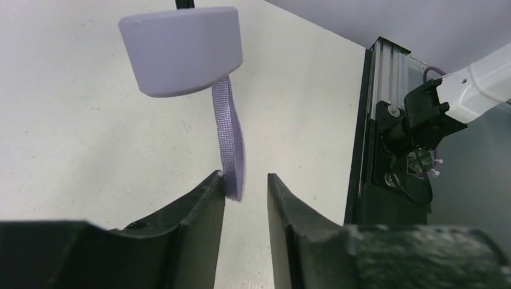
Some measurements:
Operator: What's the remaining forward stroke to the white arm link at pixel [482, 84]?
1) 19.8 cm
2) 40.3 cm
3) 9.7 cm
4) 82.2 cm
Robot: 1) 19.8 cm
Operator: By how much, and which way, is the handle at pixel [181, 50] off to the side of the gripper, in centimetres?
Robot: 1.9 cm to the left
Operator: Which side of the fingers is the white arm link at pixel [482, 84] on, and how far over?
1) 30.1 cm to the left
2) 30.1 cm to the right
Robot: 2) 30.1 cm to the right
